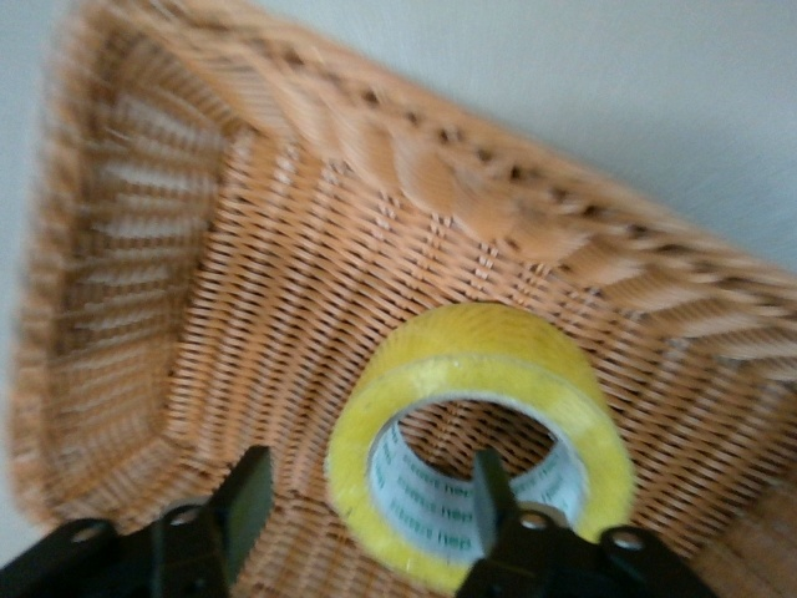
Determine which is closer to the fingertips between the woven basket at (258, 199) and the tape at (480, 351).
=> The tape
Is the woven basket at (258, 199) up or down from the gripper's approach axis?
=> Up
